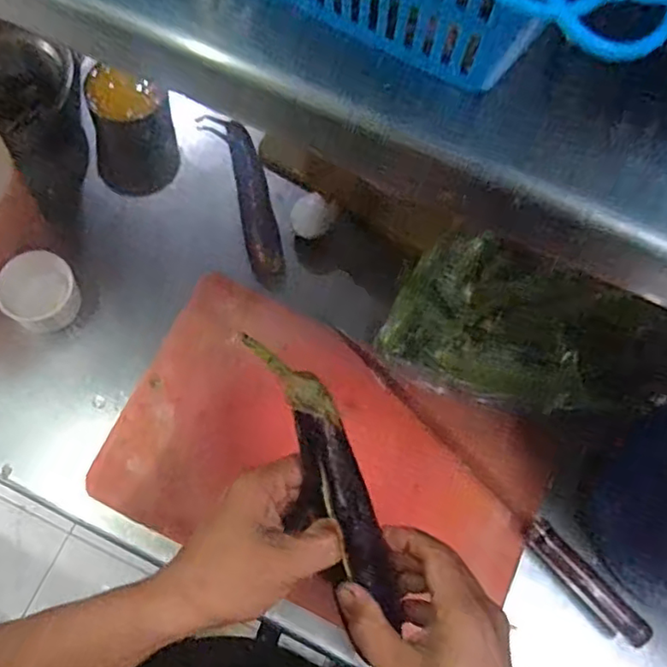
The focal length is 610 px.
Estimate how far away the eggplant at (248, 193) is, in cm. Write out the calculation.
Edge pixels: (214, 116), (278, 287)
Real size ≈ 18.6 cm
Apparent size = √((278 − 214)² + (287 − 116)²) = 183 px
Distance = focal length × real size / apparent size = 610 × 18.6 / 183 = 62.0 cm
